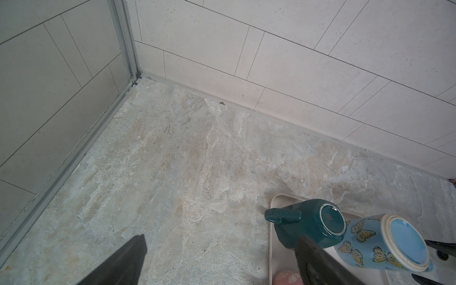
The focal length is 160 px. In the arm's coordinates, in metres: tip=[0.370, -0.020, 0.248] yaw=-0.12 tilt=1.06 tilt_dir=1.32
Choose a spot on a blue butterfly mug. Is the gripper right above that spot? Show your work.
Blue butterfly mug: pixel (383, 244)
Spot straight below the gripper: (189, 257)
Offset right in the image ~ 0.310 m
Offset up in the image ~ 0.013 m
Image right, in the arm's axes = (cos(yaw), sin(yaw)) = (cos(-0.12), sin(-0.12)) = (0.993, -0.120)
Image up, in the arm's axes = (-sin(yaw), cos(yaw)) = (0.120, 0.993)
Move = offset right * image right + offset up * image up = 0.310 * (0.993, -0.120) + 0.013 * (0.120, 0.993) = (0.309, -0.024) m
Goal = tip + move = (0.370, -0.020) + (0.309, -0.024) = (0.679, -0.044) m
Length of the move = sqrt(0.309**2 + (-0.024)**2) = 0.310 m
Lined up (within 0.02 m)? 0.310 >= 0.02, so no
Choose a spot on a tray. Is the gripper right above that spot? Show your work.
Tray: pixel (282, 259)
Spot straight below the gripper: (189, 257)
Offset right in the image ~ 0.187 m
Offset up in the image ~ -0.005 m
Image right, in the arm's axes = (cos(yaw), sin(yaw)) = (cos(-0.12), sin(-0.12)) = (0.993, -0.120)
Image up, in the arm's axes = (-sin(yaw), cos(yaw)) = (0.120, 0.993)
Move = offset right * image right + offset up * image up = 0.187 * (0.993, -0.120) + (-0.005) * (0.120, 0.993) = (0.185, -0.027) m
Goal = tip + move = (0.370, -0.020) + (0.185, -0.027) = (0.555, -0.047) m
Length of the move = sqrt(0.185**2 + (-0.027)**2) = 0.187 m
Lined up (within 0.02 m)? 0.187 >= 0.02, so no
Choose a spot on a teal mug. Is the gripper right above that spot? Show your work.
Teal mug: pixel (312, 218)
Spot straight below the gripper: (189, 257)
Offset right in the image ~ 0.188 m
Offset up in the image ~ 0.047 m
Image right, in the arm's axes = (cos(yaw), sin(yaw)) = (cos(-0.12), sin(-0.12)) = (0.993, -0.120)
Image up, in the arm's axes = (-sin(yaw), cos(yaw)) = (0.120, 0.993)
Move = offset right * image right + offset up * image up = 0.188 * (0.993, -0.120) + 0.047 * (0.120, 0.993) = (0.192, 0.024) m
Goal = tip + move = (0.370, -0.020) + (0.192, 0.024) = (0.562, 0.004) m
Length of the move = sqrt(0.192**2 + 0.024**2) = 0.193 m
Lined up (within 0.02 m)? 0.193 >= 0.02, so no
